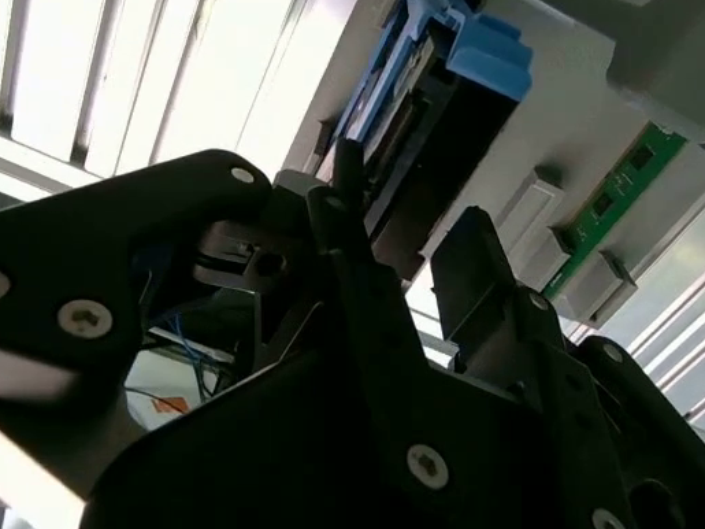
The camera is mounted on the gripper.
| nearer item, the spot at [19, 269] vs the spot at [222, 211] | the spot at [19, 269] |
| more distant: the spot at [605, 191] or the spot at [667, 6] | the spot at [605, 191] |
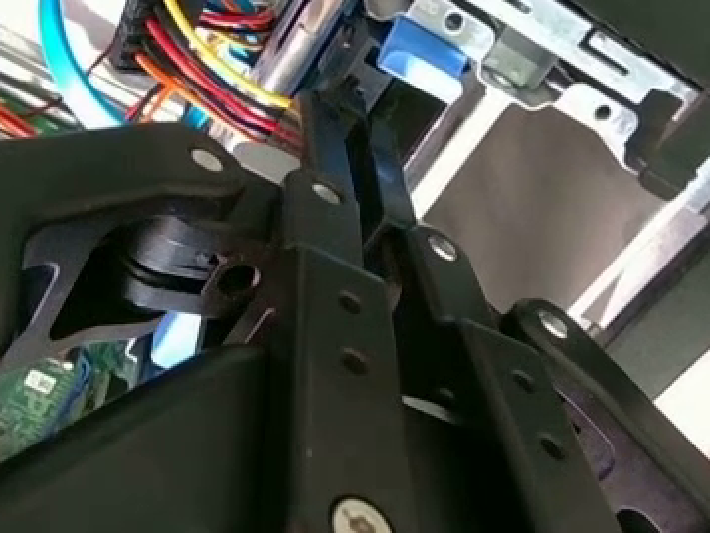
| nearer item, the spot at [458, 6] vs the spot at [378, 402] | the spot at [378, 402] |
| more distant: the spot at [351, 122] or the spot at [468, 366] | the spot at [351, 122] |
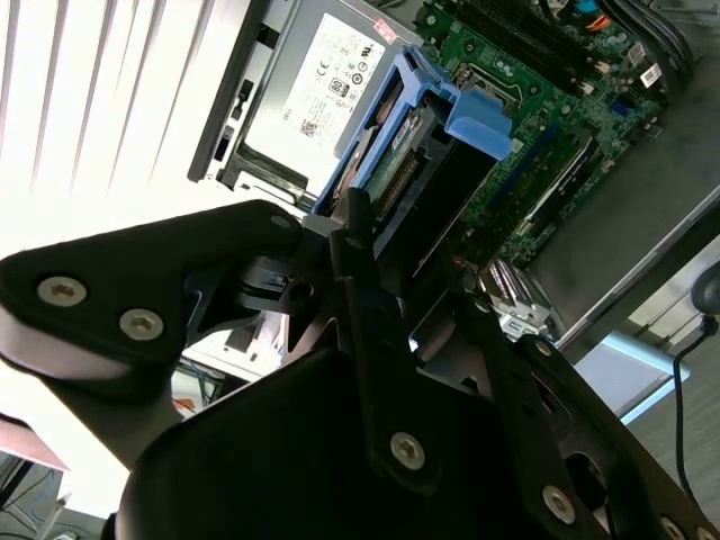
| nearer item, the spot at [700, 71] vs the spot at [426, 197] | the spot at [426, 197] |
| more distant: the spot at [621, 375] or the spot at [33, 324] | the spot at [621, 375] |
